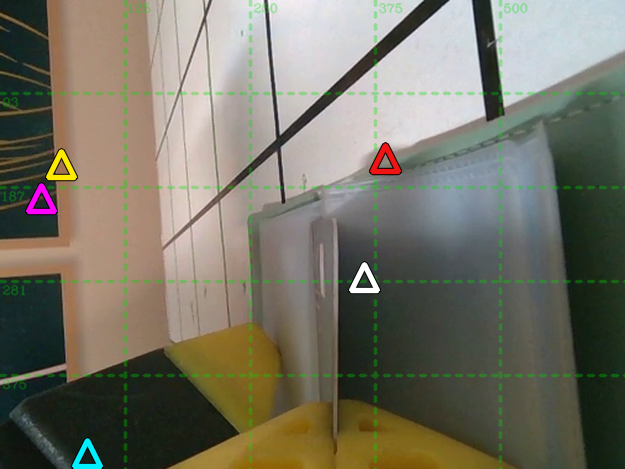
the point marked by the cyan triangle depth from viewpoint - 0.109 meters.
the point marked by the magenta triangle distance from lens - 0.574 meters.
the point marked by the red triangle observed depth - 0.105 meters.
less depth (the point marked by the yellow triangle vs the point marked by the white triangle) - The point marked by the white triangle.
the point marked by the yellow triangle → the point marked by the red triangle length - 0.576 meters.
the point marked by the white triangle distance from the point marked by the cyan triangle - 0.075 meters.
